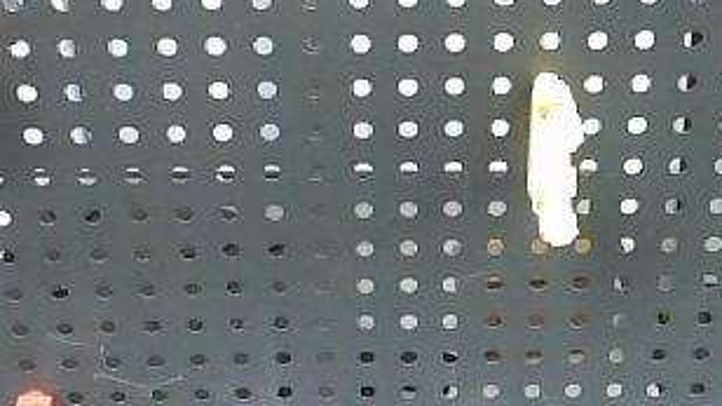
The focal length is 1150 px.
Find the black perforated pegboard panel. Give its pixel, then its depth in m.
(214, 172), 0.400 m
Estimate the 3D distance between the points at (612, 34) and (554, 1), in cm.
2.3
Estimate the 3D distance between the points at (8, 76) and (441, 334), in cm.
17.9
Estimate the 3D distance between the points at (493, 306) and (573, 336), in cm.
3.3
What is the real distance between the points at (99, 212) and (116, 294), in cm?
3.4
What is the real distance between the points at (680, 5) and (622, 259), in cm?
9.6
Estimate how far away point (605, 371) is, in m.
0.438
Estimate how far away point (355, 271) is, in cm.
42.0
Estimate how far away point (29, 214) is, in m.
0.404
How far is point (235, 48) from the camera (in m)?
0.379
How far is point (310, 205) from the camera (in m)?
0.408
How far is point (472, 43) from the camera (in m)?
0.382
